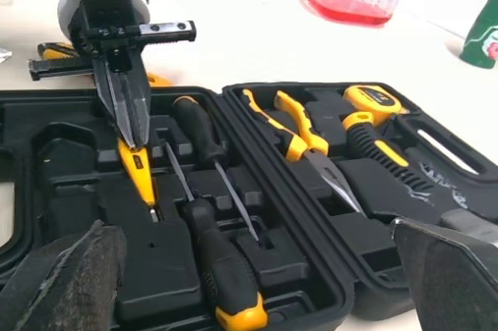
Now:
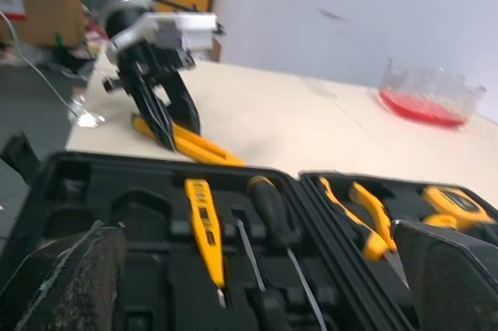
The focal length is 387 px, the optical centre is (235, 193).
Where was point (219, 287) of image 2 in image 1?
[151, 205]
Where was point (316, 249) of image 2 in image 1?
[241, 159]
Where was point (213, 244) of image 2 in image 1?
[141, 167]
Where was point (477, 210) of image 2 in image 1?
[393, 103]
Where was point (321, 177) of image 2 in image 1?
[244, 89]
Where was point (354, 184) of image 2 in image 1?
[278, 92]
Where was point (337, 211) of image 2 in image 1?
[260, 120]
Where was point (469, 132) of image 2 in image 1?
[393, 27]
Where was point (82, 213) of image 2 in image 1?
[1, 153]
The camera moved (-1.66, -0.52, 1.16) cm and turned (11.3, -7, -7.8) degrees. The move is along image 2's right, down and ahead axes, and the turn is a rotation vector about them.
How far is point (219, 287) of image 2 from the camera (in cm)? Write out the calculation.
Same point in image 1: (151, 205)
Lens distortion: small
With the camera's turn undone = (151, 205) rotated by (-11.3, 7, 7.8) degrees = (192, 273)
Parallax in x = 192 - 219 = -27 px
Pixels from centre = 192 - 235 = -43 px
Depth = (focal length * move right - pixels from centre * move ahead) / parallax = (387 * (-1.66) - (-43) * 1.16) / (-27) = (-642.42 - (-49.88)) / (-27) = -592.54 / (-27) = 21.9 cm
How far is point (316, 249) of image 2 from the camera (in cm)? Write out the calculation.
Same point in image 1: (241, 159)
Lens distortion: small
With the camera's turn undone = (241, 159) rotated by (-11.3, 7, 7.8) degrees = (288, 240)
Parallax in x = 288 - 316 = -28 px
Pixels from centre = 288 - 235 = 53 px
Depth = (focal length * move right - pixels from centre * move ahead) / parallax = (387 * (-1.66) - 53 * 1.16) / (-28) = (-642.42 - 61.48) / (-28) = -703.9 / (-28) = 25.1 cm
